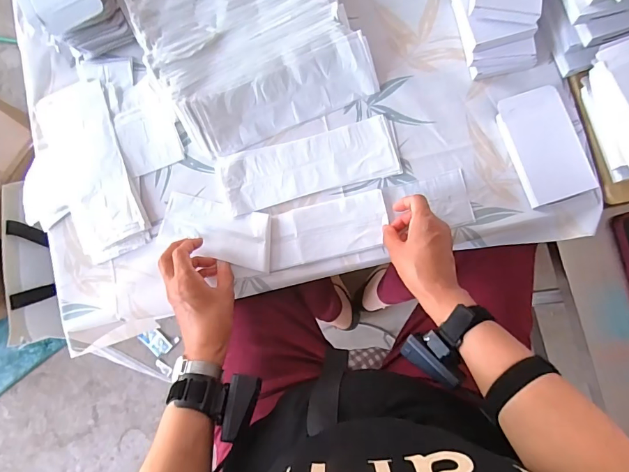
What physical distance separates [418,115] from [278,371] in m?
0.413

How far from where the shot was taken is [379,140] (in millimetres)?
574

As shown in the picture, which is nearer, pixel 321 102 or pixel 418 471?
pixel 418 471

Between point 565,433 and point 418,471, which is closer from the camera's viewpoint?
point 418,471

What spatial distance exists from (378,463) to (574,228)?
18.13 inches

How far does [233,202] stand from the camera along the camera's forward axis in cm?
57.0

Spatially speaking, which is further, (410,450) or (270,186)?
(270,186)

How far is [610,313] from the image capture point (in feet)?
1.910

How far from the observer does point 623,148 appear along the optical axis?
0.513 m

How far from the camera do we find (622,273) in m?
0.587

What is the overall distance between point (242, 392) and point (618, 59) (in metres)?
0.596

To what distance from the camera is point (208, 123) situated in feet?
1.848

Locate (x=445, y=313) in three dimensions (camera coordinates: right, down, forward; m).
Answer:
(0.140, 0.083, 0.425)

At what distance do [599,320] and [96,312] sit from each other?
72.5cm

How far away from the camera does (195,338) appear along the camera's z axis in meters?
0.472

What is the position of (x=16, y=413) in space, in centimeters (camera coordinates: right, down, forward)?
(-82.1, 48.7, 110.0)

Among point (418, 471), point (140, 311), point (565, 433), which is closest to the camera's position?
point (418, 471)

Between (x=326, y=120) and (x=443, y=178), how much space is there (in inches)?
7.49

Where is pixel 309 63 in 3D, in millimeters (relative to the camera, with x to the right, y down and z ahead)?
(-6, -244, 566)

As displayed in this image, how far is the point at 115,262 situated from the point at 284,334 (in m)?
0.265

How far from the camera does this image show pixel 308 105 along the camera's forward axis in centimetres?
58.5

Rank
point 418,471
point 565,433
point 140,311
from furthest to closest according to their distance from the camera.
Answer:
point 140,311 → point 565,433 → point 418,471

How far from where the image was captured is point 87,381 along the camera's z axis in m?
1.103
